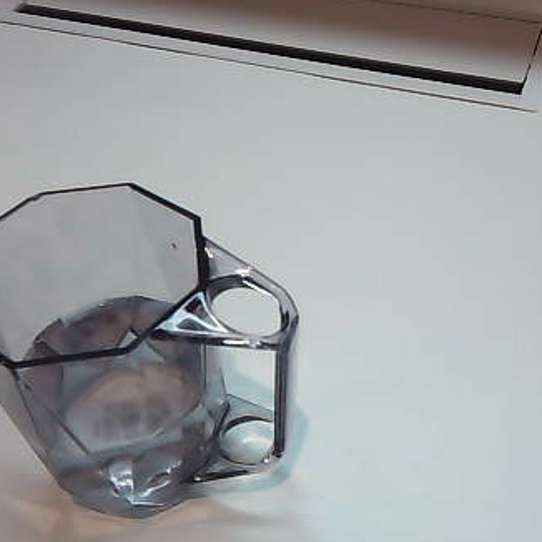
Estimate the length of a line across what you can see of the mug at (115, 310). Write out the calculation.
True size ≈ 12.1 cm
Edges: (33, 196), (235, 476)
Apparent size = √((235 − 33)² + (476 − 196)²) = 345 px
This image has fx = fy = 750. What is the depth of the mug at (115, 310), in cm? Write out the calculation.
Distance = focal length × true size ÷ apparent size = 750 × 12.1 ÷ 345 = 26.3 cm
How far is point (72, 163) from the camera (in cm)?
43.4
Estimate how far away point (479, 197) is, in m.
0.404
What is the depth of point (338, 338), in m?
0.342
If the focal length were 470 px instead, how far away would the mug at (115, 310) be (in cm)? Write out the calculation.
Distance = focal length × true size ÷ apparent size = 470 × 12.1 ÷ 345 = 16.5 cm
